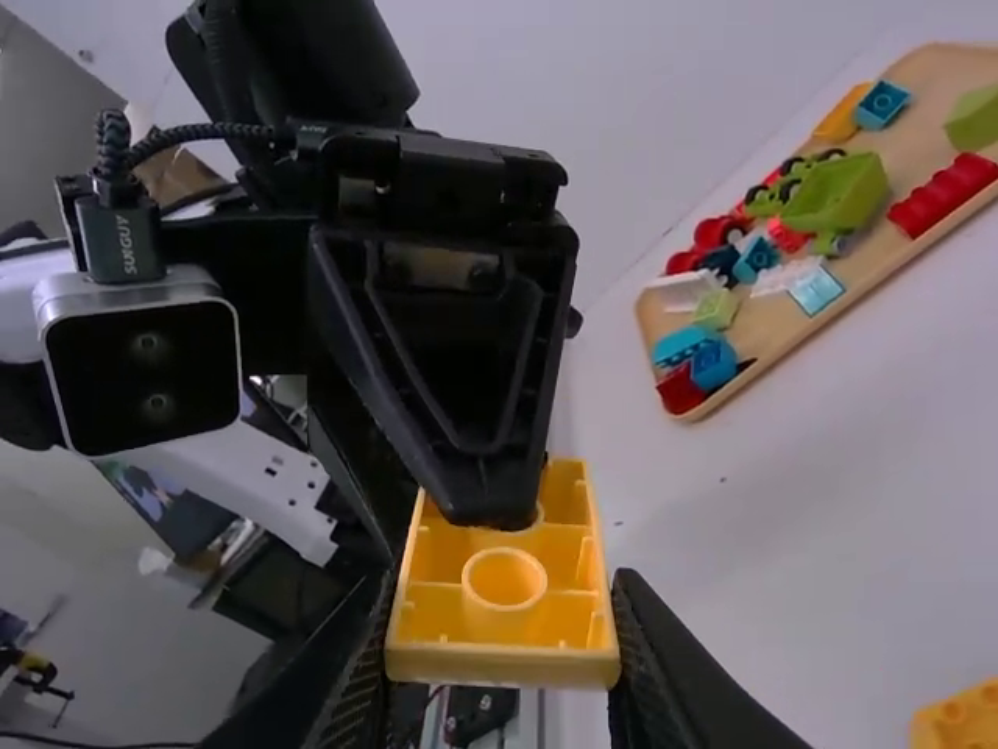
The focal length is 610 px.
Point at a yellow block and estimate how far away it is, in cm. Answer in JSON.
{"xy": [507, 609], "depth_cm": 8.6}
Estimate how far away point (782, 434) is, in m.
0.440
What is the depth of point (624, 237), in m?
0.828
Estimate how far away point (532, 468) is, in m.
0.110
